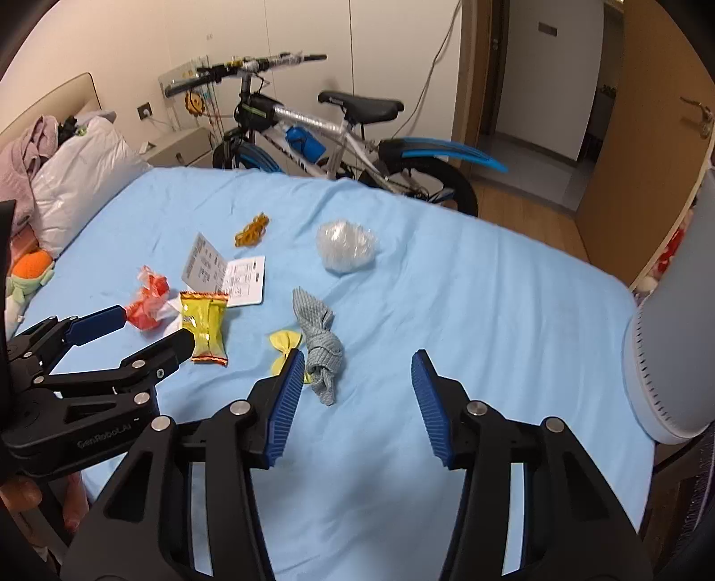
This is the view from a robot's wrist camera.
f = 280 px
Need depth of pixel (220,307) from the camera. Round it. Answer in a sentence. The z-distance from the camera to pixel (220,307) is 29 centimetres.
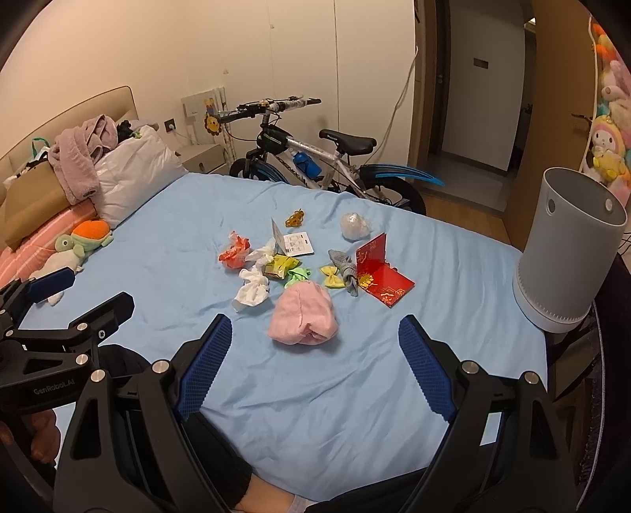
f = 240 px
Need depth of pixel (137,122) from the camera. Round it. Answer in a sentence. The z-distance from the camera to pixel (137,122) is 82 centimetres.
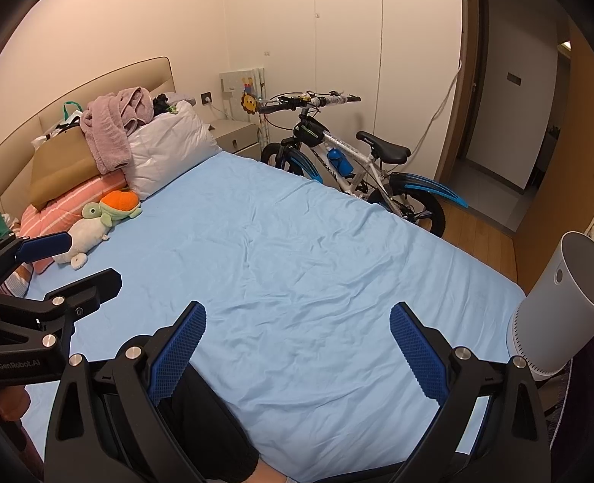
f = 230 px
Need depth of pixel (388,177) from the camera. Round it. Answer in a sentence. The z-distance from the camera to pixel (388,177) is 100 centimetres.
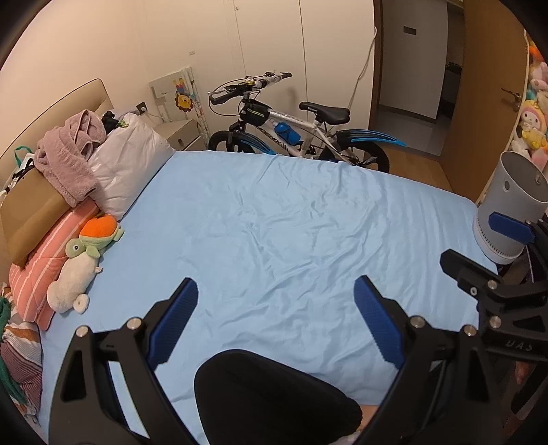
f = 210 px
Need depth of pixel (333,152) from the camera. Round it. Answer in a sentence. The z-distance from the camera to pixel (333,152) is 104 centimetres.
